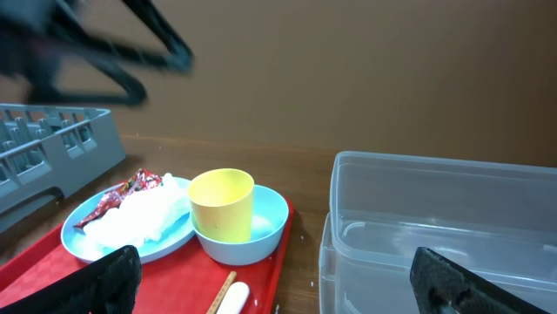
In terms of distance to the camera, which is greater: the surface at 420,143 or the surface at 151,199? Reply in plain English.
The surface at 420,143 is the farther one.
Need the closer of the surface at 29,183 and the surface at 244,163 to the camera. Reply in plain English.
The closer one is the surface at 29,183.
Straight-line distance, the surface at 276,160 to the surface at 29,183? Reply in plain English.
Looks like 0.397 metres.
Now determine: the surface at 276,160 or the surface at 369,192, which is farther from the camera? Reply in plain English.
Looks like the surface at 276,160.
